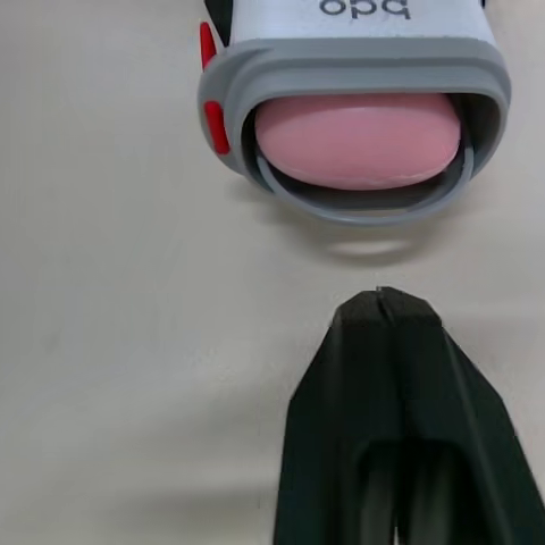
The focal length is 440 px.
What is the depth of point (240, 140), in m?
0.092
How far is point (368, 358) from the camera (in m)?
0.067
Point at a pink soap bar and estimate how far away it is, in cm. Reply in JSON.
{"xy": [358, 139], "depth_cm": 8.7}
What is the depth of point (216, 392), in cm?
10.4
